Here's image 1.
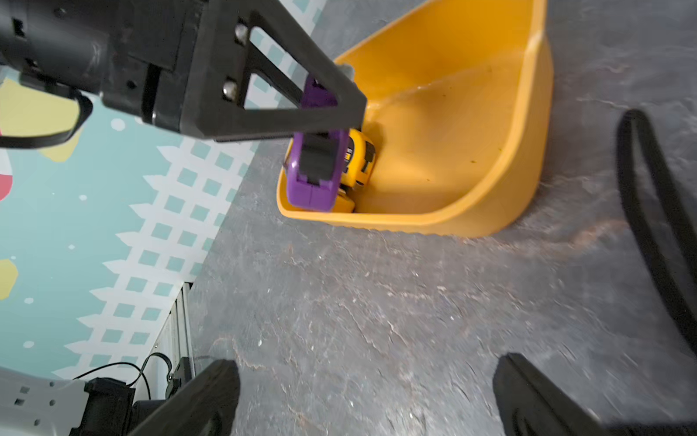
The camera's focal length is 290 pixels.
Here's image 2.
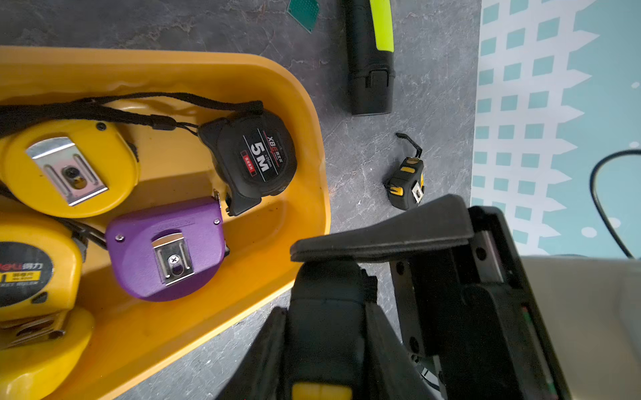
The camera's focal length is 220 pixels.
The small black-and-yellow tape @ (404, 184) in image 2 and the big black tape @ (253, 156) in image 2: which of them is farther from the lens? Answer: The small black-and-yellow tape is further.
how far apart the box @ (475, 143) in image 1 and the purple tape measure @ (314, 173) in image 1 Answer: It comes to 13 cm.
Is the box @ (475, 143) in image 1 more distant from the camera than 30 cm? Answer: No
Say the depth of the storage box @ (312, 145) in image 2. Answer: Looks like 19 cm.
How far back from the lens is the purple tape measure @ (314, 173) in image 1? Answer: Roughly 17 cm from the viewpoint.
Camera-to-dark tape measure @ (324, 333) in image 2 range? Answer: Roughly 7 cm.
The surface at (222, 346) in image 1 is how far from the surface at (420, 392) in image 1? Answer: My estimate is 35 cm.
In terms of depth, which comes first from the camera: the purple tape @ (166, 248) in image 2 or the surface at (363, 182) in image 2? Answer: That's the purple tape @ (166, 248) in image 2.
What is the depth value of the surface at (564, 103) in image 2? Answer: That's 43 cm.
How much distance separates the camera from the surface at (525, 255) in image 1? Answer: The surface at (525, 255) in image 1 sits about 17 cm away.
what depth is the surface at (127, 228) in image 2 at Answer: Depth: 15 cm.
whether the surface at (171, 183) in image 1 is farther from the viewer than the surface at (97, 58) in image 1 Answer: Yes
